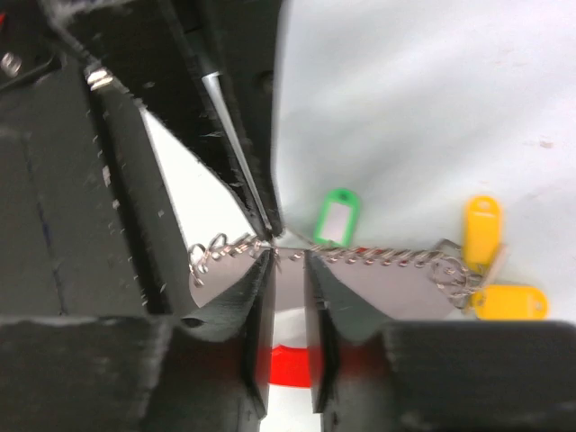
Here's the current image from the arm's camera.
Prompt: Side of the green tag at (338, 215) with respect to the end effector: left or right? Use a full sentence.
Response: Relative to my fingers, the green tag at (338, 215) is on my right.

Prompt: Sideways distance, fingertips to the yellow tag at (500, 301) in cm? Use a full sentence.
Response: Laterally, the yellow tag at (500, 301) lies away from the gripper tips by 12.4 cm right.

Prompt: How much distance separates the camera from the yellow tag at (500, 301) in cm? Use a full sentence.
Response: From the viewpoint of this photo, the yellow tag at (500, 301) is 20.5 cm away.

